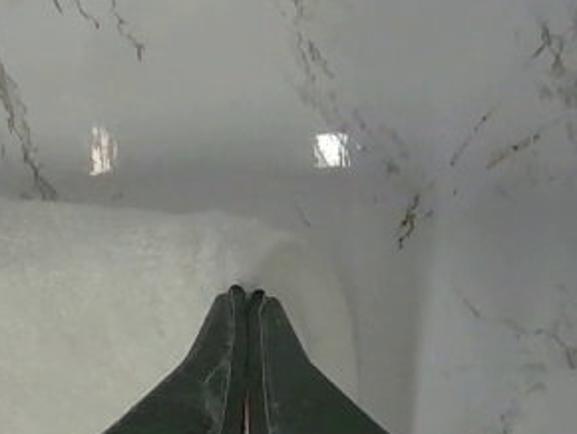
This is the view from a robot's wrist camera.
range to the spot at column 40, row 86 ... 22.4 centimeters
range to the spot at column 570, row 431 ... 17.7 centimeters
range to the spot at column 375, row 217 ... 18.8 centimeters
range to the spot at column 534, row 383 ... 17.9 centimeters
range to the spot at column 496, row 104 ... 17.1 centimeters
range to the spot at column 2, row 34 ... 22.7 centimeters
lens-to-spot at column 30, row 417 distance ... 22.6 centimeters
